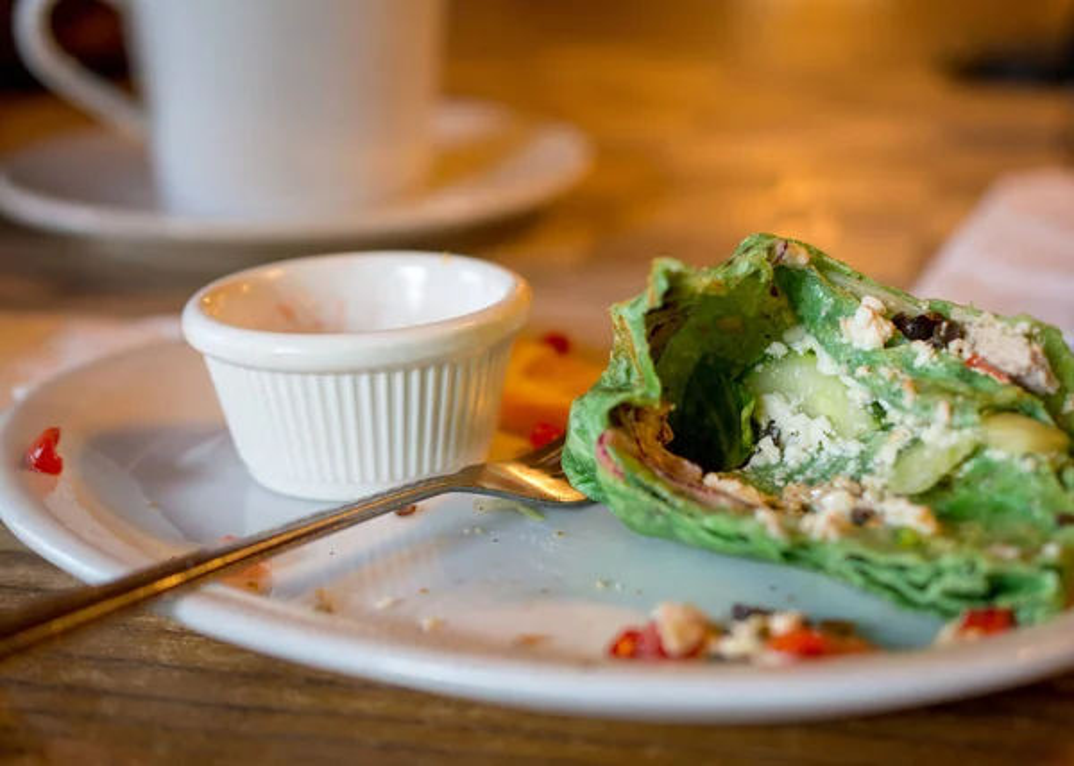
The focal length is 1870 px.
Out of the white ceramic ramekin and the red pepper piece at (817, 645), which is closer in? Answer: The red pepper piece is closest.
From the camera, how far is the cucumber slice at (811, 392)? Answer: Maybe 37.3 centimeters.
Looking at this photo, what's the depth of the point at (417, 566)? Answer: Depth: 36.0 centimeters.
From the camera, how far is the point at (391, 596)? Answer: 34.9 centimeters or so.
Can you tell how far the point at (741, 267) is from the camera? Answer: It's roughly 36.7 centimeters from the lens.
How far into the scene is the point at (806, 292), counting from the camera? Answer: Depth: 37.2 centimeters.
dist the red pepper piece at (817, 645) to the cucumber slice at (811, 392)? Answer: My estimate is 7.1 centimeters.
